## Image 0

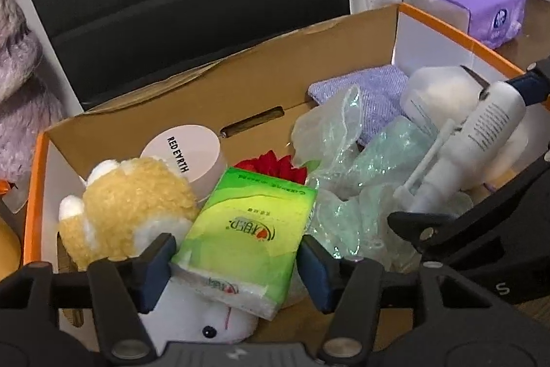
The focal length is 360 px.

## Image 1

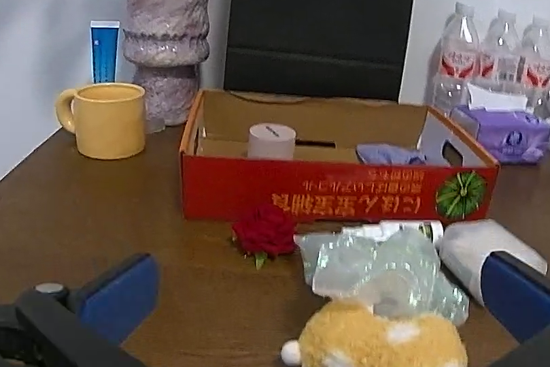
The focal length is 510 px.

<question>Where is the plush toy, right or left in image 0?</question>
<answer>Left</answer>
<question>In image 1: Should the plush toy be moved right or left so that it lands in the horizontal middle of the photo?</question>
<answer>Left</answer>
